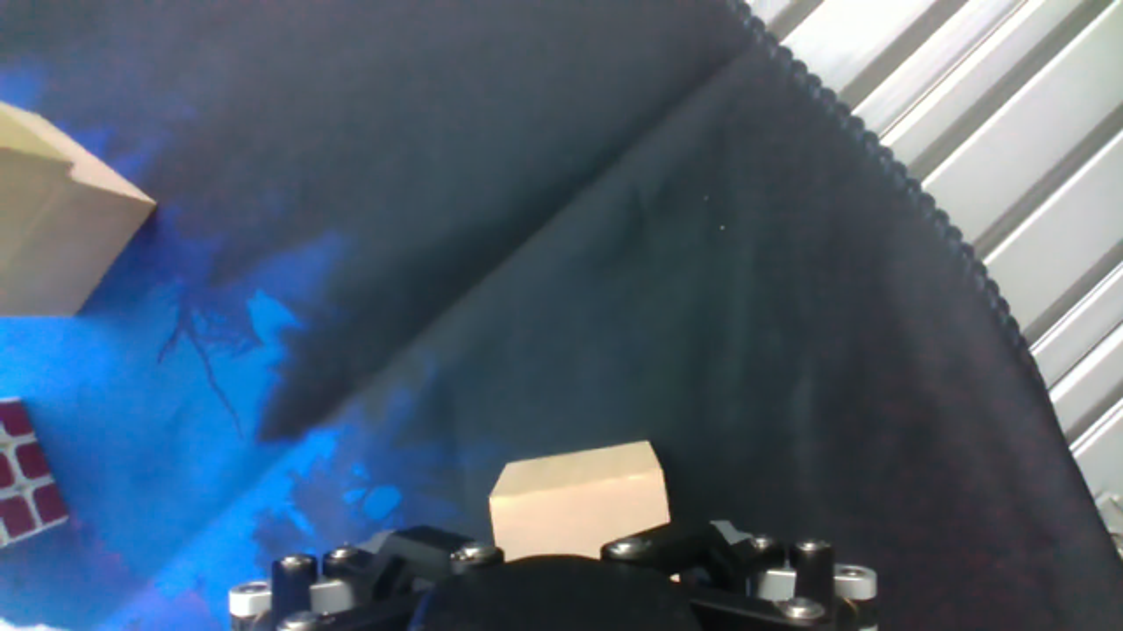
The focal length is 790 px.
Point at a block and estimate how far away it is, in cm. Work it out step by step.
Pixel: (574, 500)
Edge pixels: (491, 519), (664, 492)
Size in pixels = √((664 - 491)² + (519 - 492)²) = 175 px
Actual size ≈ 5.7 cm
Depth = focal length · actual size / size in pixels = 790 · 5.7 / 175 = 25.7 cm
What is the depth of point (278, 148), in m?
0.323
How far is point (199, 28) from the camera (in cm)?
32.3
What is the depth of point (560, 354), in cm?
31.9
